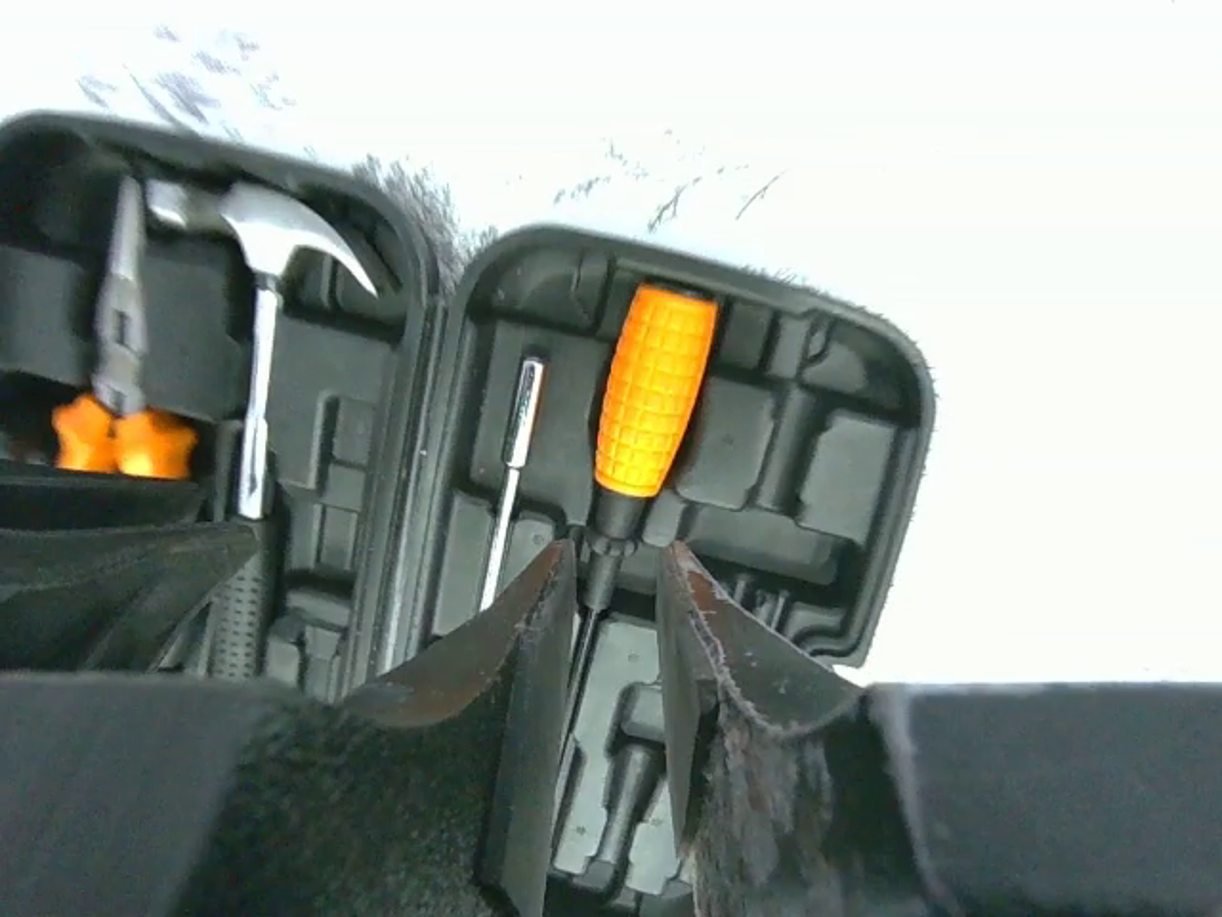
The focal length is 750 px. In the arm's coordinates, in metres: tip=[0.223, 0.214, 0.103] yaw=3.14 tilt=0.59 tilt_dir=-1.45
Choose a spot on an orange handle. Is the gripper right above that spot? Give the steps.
Orange handle: at (663, 344)
Going straight down, the gripper lands at: (638, 460)
Offset right in the image ≈ 0.007 m
Offset up in the image ≈ 0.033 m
Image right, in the arm's axes = (cos(yaw), sin(yaw)) = (cos(3.14), sin(3.14)) = (-1.000, 0.002)
Image up, in the arm's axes = (-sin(yaw), cos(yaw)) = (-0.002, -1.000)
Move = offset right * image right + offset up * image up = 0.007 * (-1.000, 0.002) + 0.033 * (-0.002, -1.000) = (-0.007, -0.033) m
Target = tip + move = (0.223, 0.214) + (-0.007, -0.033) = (0.216, 0.181) m
Length of the move = sqrt((-0.007)^2 + (-0.033)^2) = 0.034 m
Lined up (within 0.02 m)? 0.034 >= 0.02, so no
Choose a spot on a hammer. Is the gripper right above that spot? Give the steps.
Hammer: at (270, 224)
Going straight down, the gripper lands at: (638, 460)
Offset right in the image ≈ -0.108 m
Offset up in the image ≈ 0.067 m
Image right, in the arm's axes = (cos(yaw), sin(yaw)) = (cos(3.14), sin(3.14)) = (-1.000, 0.002)
Image up, in the arm's axes = (-sin(yaw), cos(yaw)) = (-0.002, -1.000)
Move = offset right * image right + offset up * image up = -0.108 * (-1.000, 0.002) + 0.067 * (-0.002, -1.000) = (0.108, -0.067) m
Target = tip + move = (0.223, 0.214) + (0.108, -0.067) = (0.331, 0.147) m
Length of the move = sqrt(0.108^2 + (-0.067)^2) = 0.127 m
Lined up (within 0.02 m)? 0.127 >= 0.02, so no
